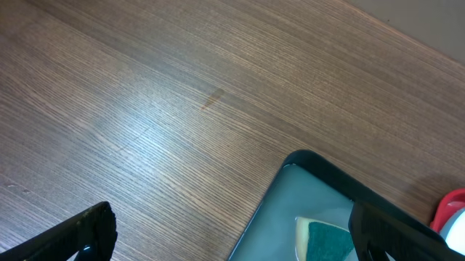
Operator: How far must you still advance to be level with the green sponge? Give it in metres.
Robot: 0.086 meters
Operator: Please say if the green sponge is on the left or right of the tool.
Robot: Right
